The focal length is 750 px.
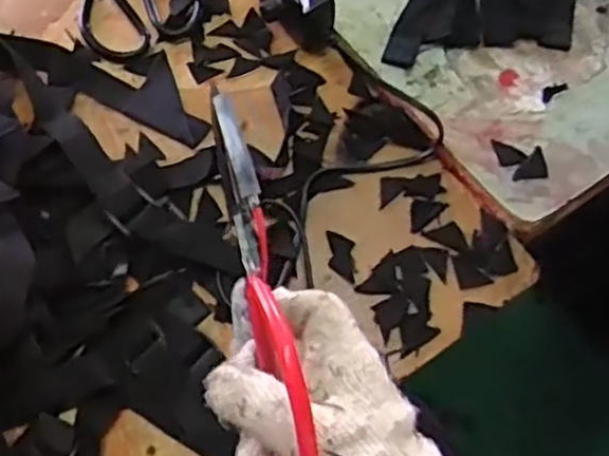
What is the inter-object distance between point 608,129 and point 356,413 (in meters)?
0.311

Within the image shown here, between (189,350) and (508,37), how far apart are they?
33.2 centimetres

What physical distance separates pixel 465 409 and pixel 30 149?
32.85 inches

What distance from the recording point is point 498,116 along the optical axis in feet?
1.849

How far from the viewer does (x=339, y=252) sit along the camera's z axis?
53.7cm

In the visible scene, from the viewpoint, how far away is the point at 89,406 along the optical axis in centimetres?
48.9

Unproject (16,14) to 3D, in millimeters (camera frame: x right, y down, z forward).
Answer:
(-245, -182, 603)

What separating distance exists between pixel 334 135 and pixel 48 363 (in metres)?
0.261

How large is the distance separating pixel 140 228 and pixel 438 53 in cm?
26.3

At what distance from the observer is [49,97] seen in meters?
0.540

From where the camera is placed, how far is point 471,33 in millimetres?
577

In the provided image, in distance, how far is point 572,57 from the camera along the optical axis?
0.572m

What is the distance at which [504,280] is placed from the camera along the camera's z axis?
535mm

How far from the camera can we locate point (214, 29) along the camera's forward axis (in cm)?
60.4

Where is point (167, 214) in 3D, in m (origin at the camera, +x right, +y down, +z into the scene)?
(-0.098, -0.010, 0.528)

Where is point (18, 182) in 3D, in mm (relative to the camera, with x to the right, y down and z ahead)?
(-201, -32, 509)

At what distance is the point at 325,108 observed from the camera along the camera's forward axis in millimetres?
579

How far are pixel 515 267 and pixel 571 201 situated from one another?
6.1cm
